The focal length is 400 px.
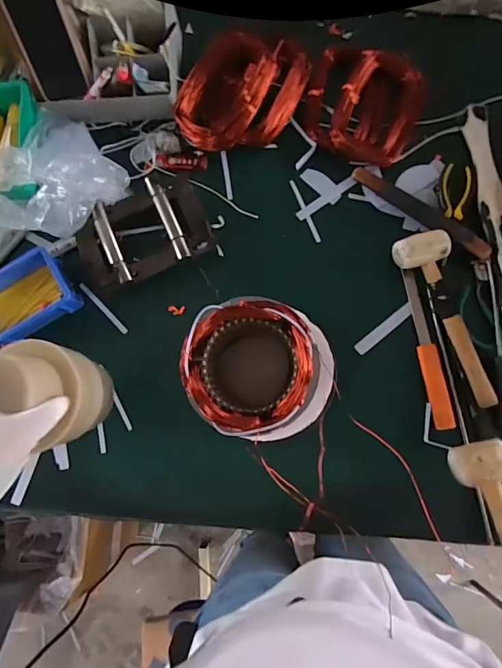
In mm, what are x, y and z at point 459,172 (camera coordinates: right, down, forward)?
(318, -246, 610)

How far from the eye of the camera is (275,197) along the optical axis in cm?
63.6

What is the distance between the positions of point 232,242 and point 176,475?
365mm

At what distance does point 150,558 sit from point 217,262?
3.609 feet

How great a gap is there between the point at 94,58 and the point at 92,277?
329 mm

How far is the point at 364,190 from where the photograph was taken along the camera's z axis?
630 mm

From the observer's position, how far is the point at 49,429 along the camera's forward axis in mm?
365

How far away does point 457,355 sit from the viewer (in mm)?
560

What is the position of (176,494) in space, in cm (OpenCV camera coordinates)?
(-11.0, 23.6, 59.0)

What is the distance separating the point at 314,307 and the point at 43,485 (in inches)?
19.09

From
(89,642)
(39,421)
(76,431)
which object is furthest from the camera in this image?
(89,642)

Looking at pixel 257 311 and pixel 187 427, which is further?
pixel 187 427

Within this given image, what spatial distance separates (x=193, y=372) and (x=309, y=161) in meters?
0.41

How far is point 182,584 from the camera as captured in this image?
126.6cm

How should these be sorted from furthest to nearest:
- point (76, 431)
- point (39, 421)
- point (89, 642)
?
point (89, 642), point (76, 431), point (39, 421)

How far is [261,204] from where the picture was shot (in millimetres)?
635

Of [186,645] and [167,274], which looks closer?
[186,645]

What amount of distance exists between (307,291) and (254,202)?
6.51 inches

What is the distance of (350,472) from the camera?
1.825 ft

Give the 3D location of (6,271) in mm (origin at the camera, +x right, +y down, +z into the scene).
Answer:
(-371, -95, 609)

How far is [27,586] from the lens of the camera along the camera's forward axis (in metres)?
0.96

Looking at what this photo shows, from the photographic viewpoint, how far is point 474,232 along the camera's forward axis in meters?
0.60

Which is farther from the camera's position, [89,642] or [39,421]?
[89,642]
